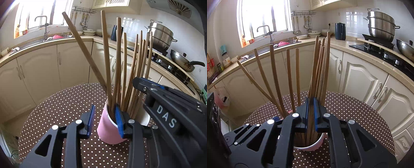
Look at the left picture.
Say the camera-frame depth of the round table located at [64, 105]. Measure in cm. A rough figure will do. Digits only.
22
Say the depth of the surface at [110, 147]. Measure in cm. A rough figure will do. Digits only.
15
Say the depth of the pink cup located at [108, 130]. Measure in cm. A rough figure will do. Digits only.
12
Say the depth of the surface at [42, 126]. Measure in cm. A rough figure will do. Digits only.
15
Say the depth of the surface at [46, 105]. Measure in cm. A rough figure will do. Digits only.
20
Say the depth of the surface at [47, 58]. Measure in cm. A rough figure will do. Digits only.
60
